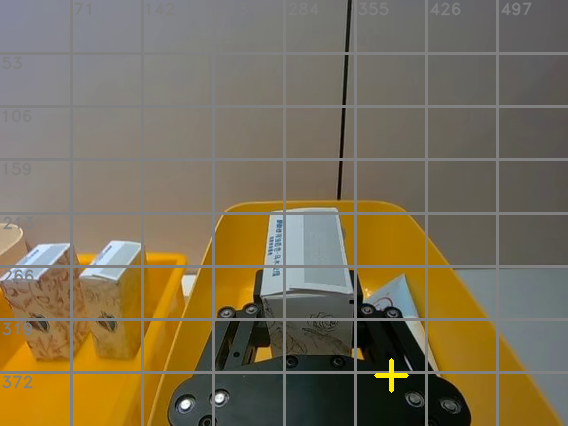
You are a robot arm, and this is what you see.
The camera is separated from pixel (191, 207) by 43.8 cm.
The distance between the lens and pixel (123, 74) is 36.8 cm.
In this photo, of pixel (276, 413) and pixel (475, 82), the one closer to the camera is pixel (276, 413).
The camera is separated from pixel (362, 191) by 43.0 cm.
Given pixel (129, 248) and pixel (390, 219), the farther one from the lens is pixel (390, 219).
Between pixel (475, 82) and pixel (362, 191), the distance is 16.9 cm.
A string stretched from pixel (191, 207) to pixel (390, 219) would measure 24.2 cm.
